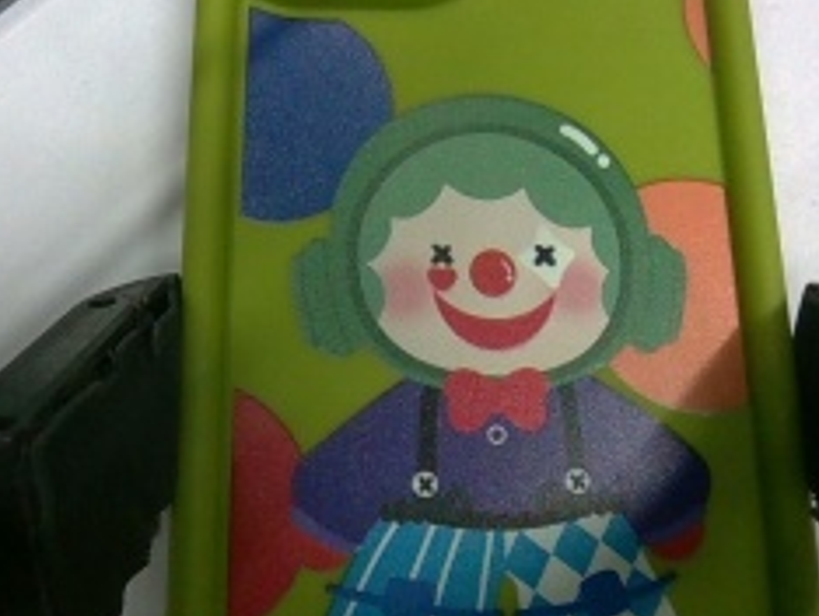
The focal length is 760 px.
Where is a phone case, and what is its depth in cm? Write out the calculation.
Pixel: (495, 533)
Edge pixels: (187, 301), (782, 301)
Apparent size = 782 − 187 = 595 px
Actual size ≈ 6.8 cm
Distance from the camera = focal length × actual size / apparent size = 760 × 6.8 / 595 = 8.7 cm
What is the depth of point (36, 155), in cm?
10.7
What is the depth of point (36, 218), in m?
0.105
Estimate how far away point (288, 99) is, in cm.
9.2
